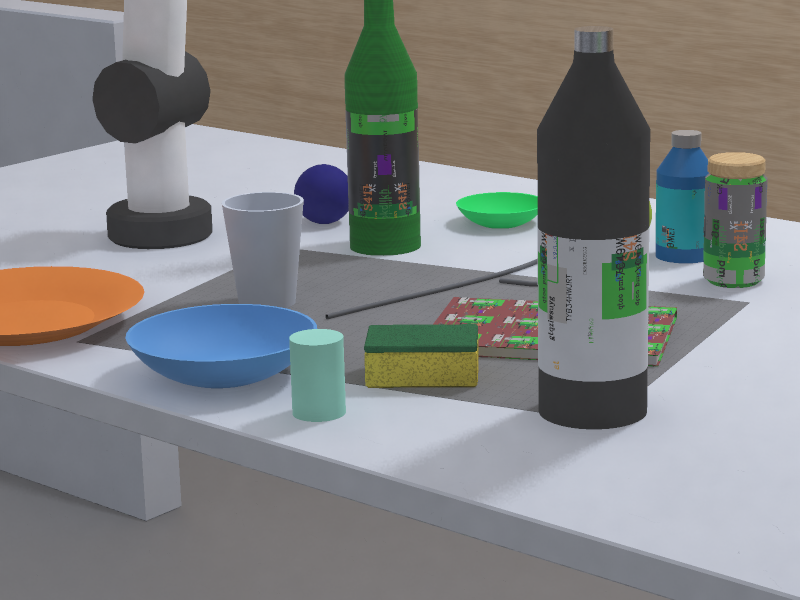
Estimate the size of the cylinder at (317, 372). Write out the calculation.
Real span: about 7.5 cm
Edges: (316, 329), (319, 421)
Span in pixels = sqrt((319 - 316)^2 + (421 - 329)^2) = 92 px
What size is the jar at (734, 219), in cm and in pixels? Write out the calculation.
Real span: about 13.1 cm
Edges: (733, 287), (737, 152)
Span in pixels = sqrt((737 - 733)^2 + (287 - 152)^2) = 135 px
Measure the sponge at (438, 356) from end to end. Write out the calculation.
Real span: about 9.6 cm
Edges: (364, 356), (478, 356)
Span in pixels = 478 - 364 = 114 px
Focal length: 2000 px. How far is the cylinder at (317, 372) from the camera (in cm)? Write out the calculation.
Depth = focal length * real span / span in pixels = 2000 * 7.5 / 92 = 163.0 cm
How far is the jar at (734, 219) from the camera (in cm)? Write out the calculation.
Depth = focal length * real span / span in pixels = 2000 * 13.1 / 135 = 194.1 cm
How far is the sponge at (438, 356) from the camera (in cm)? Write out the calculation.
Depth = focal length * real span / span in pixels = 2000 * 9.6 / 114 = 168.4 cm
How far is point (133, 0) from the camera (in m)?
2.090
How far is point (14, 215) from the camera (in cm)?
230.5
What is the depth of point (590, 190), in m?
1.524
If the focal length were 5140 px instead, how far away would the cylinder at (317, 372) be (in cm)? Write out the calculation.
Depth = focal length * real span / span in pixels = 5140 * 7.5 / 92 = 419.0 cm
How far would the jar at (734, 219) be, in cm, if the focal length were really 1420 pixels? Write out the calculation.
Depth = focal length * real span / span in pixels = 1420 * 13.1 / 135 = 137.8 cm
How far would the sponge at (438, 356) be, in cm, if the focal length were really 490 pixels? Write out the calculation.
Depth = focal length * real span / span in pixels = 490 * 9.6 / 114 = 41.3 cm
